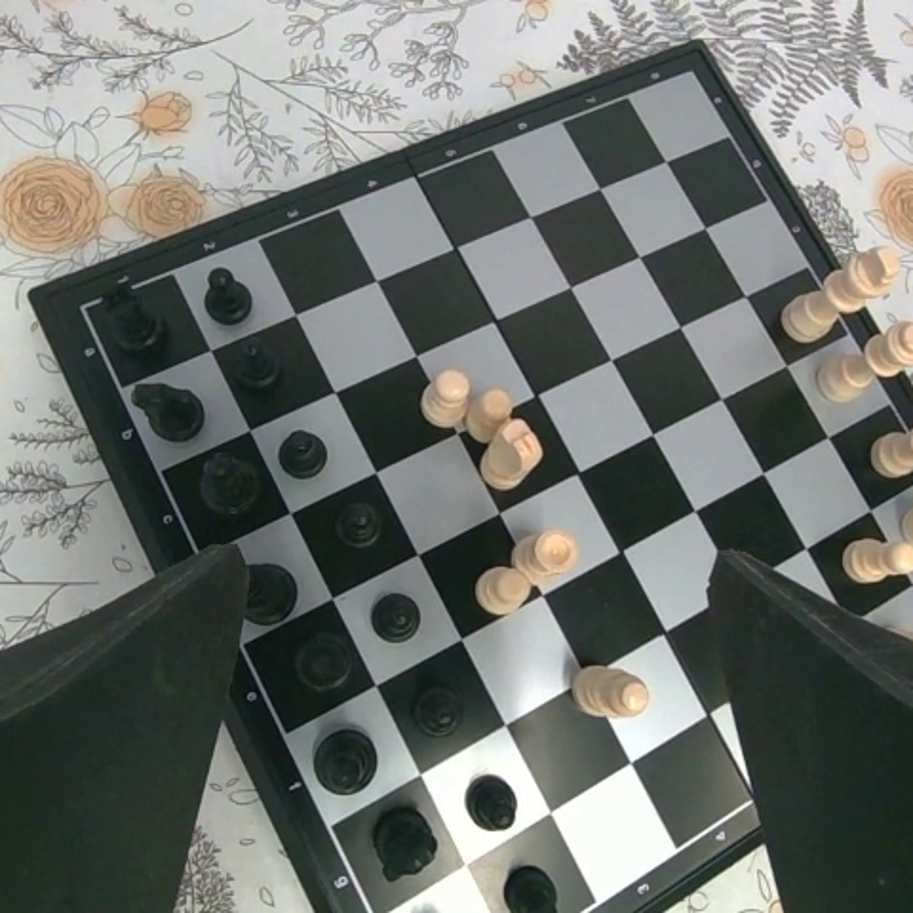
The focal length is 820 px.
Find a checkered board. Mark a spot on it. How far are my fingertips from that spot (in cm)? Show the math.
Where the fingertips would meet: at (481, 569), depth ≈ 14.9 cm
Checkered board: at (579, 248), depth ≈ 31.1 cm
Forward = object depth - fingertip depth = 31.1 - 14.9 = 16.2 cm
Right of the fingertips ≈ 3.5 cm
Down from the fingertips ≈ -10.1 cm
Distance = √(forward² + right² + down²) = √(16.2² + 3.5² + (-10.1)²) = 19.4 cm
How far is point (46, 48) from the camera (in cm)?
31.1
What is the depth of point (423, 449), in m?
0.284
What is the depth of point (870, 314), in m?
0.329
